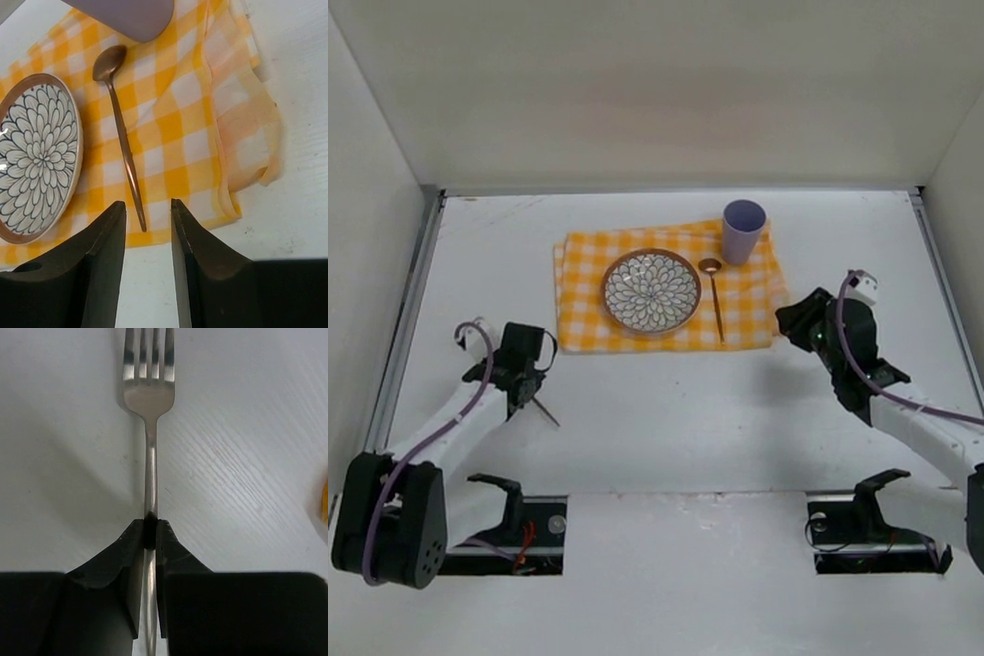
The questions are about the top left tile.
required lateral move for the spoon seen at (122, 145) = left
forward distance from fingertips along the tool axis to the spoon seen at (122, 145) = 135 mm
